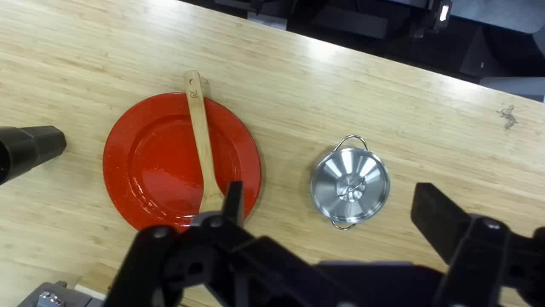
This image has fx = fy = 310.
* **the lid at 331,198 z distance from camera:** 484 mm
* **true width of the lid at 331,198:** 122 mm
